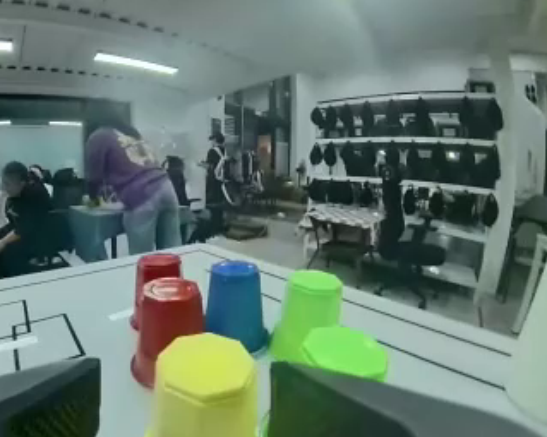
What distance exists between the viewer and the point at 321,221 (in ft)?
8.12

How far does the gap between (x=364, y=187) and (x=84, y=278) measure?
292.6cm

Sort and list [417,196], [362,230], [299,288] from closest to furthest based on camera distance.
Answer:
[299,288]
[362,230]
[417,196]

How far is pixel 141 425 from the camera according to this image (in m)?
0.13

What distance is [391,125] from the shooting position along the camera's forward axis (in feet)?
9.04

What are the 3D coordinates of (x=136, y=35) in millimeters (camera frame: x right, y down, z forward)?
(-1510, -2366, 2565)

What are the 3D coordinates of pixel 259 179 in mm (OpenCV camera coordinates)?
(-241, -742, 4948)

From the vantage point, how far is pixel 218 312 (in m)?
0.23

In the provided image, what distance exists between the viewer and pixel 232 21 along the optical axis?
2.87 metres

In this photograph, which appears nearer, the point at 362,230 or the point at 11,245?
the point at 11,245

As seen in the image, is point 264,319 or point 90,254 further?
point 90,254

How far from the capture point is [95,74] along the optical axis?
3593 mm

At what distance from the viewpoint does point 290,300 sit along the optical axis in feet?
0.76

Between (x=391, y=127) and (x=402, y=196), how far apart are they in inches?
28.14

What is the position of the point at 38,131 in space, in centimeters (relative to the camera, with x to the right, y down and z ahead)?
(-401.8, -173.2, 324.3)

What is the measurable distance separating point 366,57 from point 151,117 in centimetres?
394.4

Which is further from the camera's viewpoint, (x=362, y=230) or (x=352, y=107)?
(x=352, y=107)

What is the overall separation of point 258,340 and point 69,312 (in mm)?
232

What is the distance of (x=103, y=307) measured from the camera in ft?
0.86

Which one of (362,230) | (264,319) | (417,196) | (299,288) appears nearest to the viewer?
(299,288)

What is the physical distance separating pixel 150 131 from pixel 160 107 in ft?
1.98

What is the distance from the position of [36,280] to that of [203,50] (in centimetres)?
420.4

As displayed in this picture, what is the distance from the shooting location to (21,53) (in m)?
2.18
